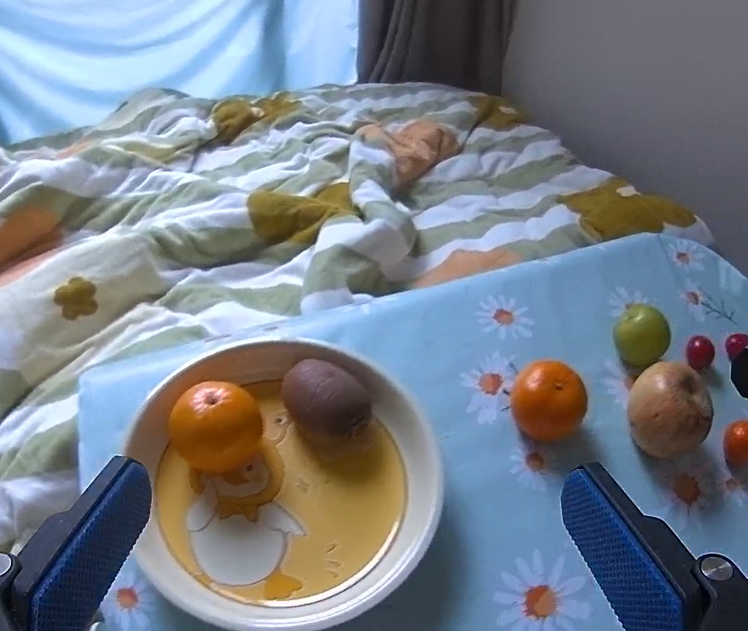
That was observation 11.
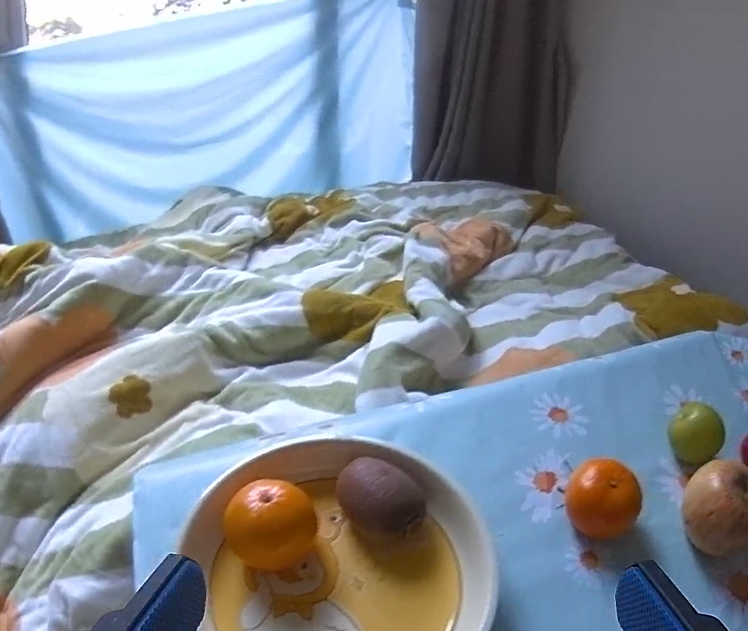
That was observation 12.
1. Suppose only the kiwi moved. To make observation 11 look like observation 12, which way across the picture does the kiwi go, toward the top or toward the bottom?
Toward the bottom.
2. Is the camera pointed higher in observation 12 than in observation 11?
Yes.
